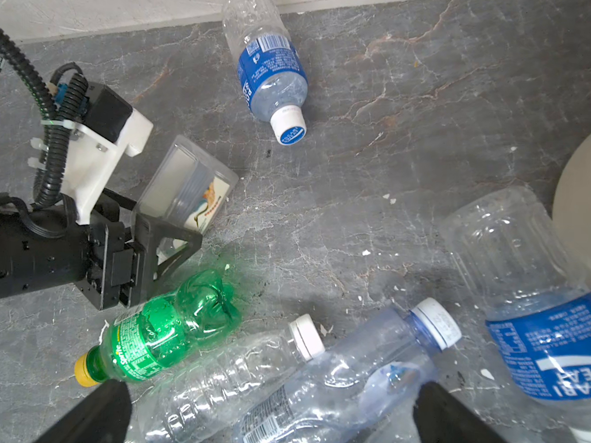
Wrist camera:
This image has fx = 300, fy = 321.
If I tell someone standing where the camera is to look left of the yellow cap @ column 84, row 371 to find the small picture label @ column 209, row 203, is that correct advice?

no

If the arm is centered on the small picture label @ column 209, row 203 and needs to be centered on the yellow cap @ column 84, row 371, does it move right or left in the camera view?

left

